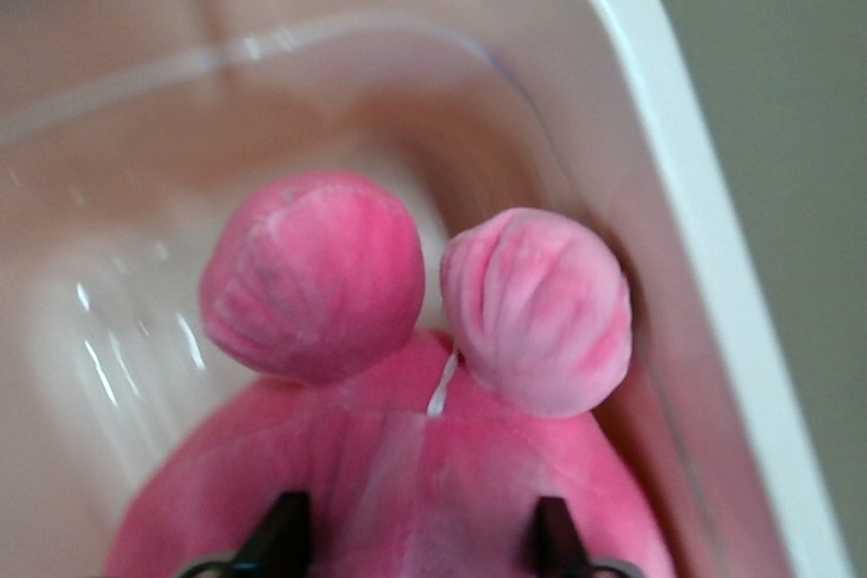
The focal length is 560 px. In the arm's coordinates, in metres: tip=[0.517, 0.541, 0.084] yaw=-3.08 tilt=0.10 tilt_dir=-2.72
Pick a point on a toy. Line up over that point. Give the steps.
Toy: at (432, 447)
Going straight down, the gripper lands at: (427, 522)
Offset right in the image ~ 0.002 m
Offset up in the image ~ 0.025 m
Image right, in the arm's axes = (cos(yaw), sin(yaw)) = (cos(-3.08), sin(-3.08)) = (-0.998, -0.062)
Image up, in the arm's axes = (-sin(yaw), cos(yaw)) = (0.062, -0.998)
Move = offset right * image right + offset up * image up = 0.002 * (-0.998, -0.062) + 0.025 * (0.062, -0.998) = (0.000, -0.025) m
Target = tip + move = (0.517, 0.541) + (0.000, -0.025) = (0.517, 0.516) m
Length of the move = sqrt(0.000**2 + (-0.025)**2) = 0.025 m
Lined up already (within 0.02 m)? 0.025 >= 0.02, so no
